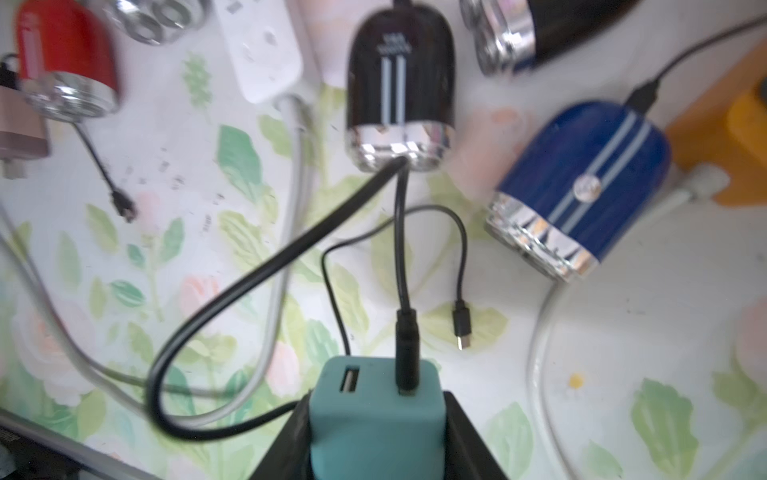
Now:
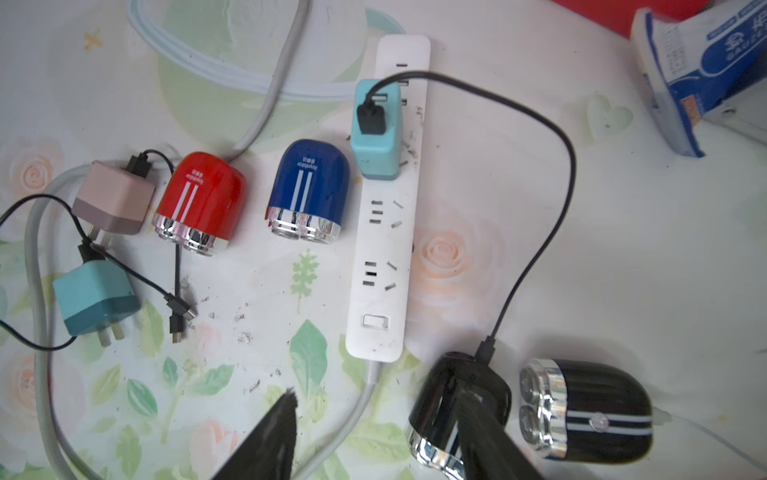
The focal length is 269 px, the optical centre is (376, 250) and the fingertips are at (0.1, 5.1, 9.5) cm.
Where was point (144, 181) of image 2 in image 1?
[14, 91]
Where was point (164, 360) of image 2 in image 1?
[126, 249]
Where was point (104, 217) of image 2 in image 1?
out of view
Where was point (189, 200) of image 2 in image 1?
[39, 47]
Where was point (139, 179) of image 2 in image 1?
[10, 91]
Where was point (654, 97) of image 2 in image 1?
out of view
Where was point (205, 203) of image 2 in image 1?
[54, 37]
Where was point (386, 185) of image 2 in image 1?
out of view
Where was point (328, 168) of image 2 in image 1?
out of view
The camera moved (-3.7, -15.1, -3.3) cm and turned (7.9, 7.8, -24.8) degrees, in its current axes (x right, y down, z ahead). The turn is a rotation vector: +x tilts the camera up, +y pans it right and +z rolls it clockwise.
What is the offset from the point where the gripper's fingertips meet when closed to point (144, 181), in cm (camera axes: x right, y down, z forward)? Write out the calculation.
In image 1: (14, 91)
Lens distortion: small
Without the rotation = (14, 91) rotated by (-7.9, -7.8, 24.8) degrees = (53, -36)
Parallax in y = -36 - 181 = -217 px
Pixels from centre = -36 - 250 = -286 px
Depth = (focal length * move down - pixels from centre * move ahead) / parallax = (269 * (-15.1) - (-286) * (-3.3)) / (-217) = (-4061.9 - 943.8) / (-217) = -5005.7 / (-217) = 23.1 cm
Right of the camera ≈ -20.0 cm
Down from the camera ≈ -5.6 cm
From the fingertips = (right, down, depth) - fingertips = (-20.0, -5.6, 23.1) - (0.1, 5.1, 9.5) = (-20.1, -10.7, 13.6) cm
Between the fingers? no
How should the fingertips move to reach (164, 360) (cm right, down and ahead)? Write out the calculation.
In image 1: (126, 249)
Lens distortion: small
Without the rotation = (126, 249) rotated by (-7.9, -7.8, 24.8) degrees = (75, 160)
Parallax in y = 160 - 360 = -200 px
Pixels from centre = 160 - 250 = -90 px
Depth = (focal length * move down - pixels from centre * move ahead) / parallax = (269 * (-15.1) - (-90) * (-3.3)) / (-200) = (-4061.9 - 297) / (-200) = -4358.9 / (-200) = 21.8 cm
Right of the camera ≈ -17.2 cm
Down from the camera ≈ 8.3 cm
From the fingertips = (right, down, depth) - fingertips = (-17.2, 8.3, 21.8) - (0.1, 5.1, 9.5) = (-17.3, 3.2, 12.3) cm
Between the fingers? no
